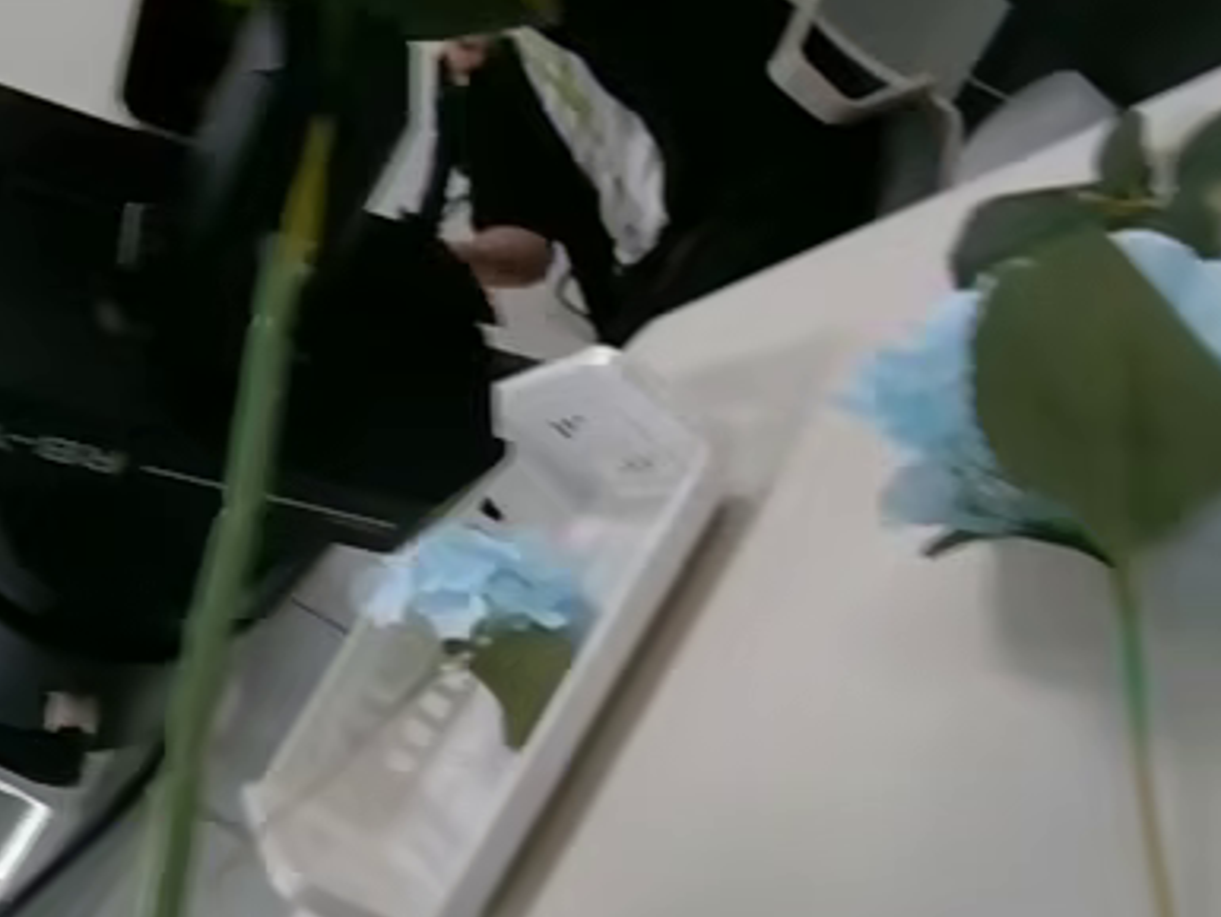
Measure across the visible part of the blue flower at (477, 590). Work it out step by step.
Physical size ≈ 6.8 cm
Edge pixels: (477, 528), (477, 636)
Apparent size = 636 - 528 = 108 px
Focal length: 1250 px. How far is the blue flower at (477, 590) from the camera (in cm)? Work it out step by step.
Depth = focal length * physical size / apparent size = 1250 * 6.8 / 108 = 78.7 cm
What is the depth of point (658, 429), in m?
0.769
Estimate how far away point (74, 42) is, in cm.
222.8
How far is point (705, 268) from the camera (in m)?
1.581
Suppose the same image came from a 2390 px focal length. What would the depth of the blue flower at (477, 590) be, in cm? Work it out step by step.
Depth = focal length * physical size / apparent size = 2390 * 6.8 / 108 = 150.5 cm
